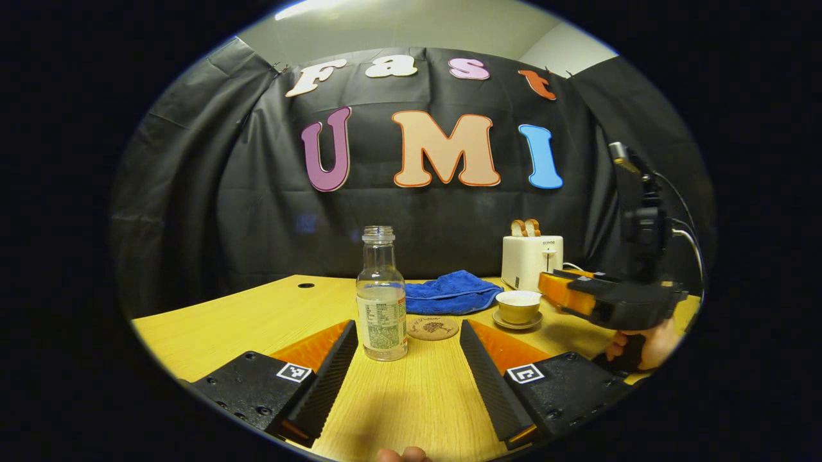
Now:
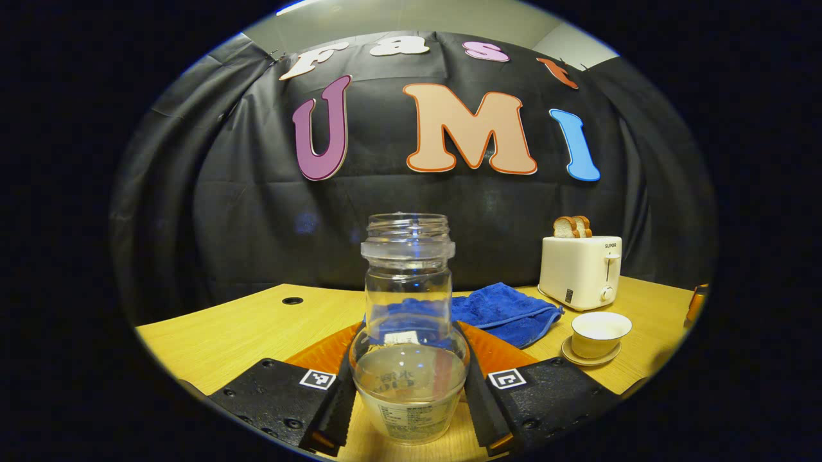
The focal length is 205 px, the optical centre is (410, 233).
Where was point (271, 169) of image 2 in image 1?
[284, 180]
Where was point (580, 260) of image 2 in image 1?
[523, 254]
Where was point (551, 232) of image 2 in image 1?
[510, 232]
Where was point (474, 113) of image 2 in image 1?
[448, 136]
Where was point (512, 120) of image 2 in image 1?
[481, 140]
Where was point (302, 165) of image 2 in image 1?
[312, 179]
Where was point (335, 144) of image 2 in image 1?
[340, 164]
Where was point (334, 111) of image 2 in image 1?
[338, 138]
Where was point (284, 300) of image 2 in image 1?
[299, 285]
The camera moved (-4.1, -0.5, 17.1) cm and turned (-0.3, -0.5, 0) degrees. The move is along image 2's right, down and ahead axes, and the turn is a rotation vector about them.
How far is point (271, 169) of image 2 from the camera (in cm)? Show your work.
Match in image 1: (284, 180)
Lens distortion: too large to triangulate
Depth by eye ≈ 55.2 cm
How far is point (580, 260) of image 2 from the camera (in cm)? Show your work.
Match in image 1: (523, 254)
Lens distortion: too large to triangulate
Depth by eye ≈ 31.0 cm
